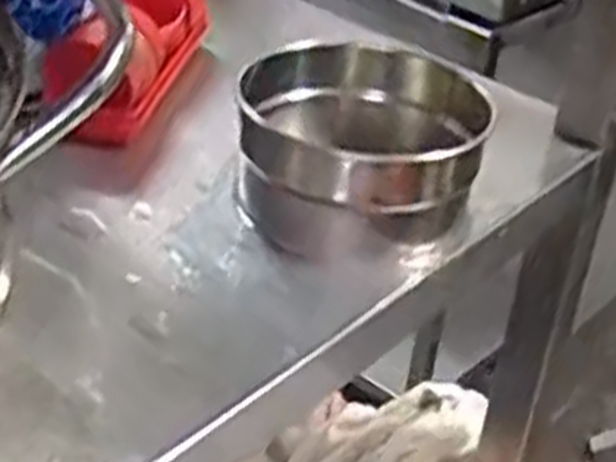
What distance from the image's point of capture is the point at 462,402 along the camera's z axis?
0.76 m

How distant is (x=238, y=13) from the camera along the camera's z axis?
723mm

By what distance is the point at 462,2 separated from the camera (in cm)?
149.4

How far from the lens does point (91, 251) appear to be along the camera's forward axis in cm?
43.6

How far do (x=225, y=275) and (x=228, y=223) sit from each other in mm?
35

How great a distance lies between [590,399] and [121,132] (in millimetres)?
1741

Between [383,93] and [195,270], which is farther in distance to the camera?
[383,93]

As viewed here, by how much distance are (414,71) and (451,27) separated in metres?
0.98

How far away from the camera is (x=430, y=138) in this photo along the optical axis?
1.671ft

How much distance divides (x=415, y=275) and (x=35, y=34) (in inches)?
8.18

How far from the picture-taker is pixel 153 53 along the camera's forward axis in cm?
51.0

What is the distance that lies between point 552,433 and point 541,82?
2.285 feet

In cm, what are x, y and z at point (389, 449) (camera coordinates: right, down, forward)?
(5.5, 14.7, 71.8)

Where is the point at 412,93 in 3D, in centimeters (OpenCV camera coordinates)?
(4.9, -6.4, 50.3)

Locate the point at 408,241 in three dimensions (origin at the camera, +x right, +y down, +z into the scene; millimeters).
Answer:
(43, 4, 457)

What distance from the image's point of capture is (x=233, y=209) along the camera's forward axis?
1.529 ft

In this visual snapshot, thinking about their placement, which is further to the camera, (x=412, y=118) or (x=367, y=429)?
(x=367, y=429)

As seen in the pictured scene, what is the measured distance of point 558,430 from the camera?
2.02m

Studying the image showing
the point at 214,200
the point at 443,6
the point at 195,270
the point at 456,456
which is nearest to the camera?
the point at 195,270

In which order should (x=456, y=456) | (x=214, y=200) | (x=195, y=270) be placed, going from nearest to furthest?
(x=195, y=270) < (x=214, y=200) < (x=456, y=456)

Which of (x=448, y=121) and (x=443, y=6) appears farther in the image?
(x=443, y=6)

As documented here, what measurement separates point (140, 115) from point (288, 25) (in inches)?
10.04

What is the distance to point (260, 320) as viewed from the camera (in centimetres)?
41.1
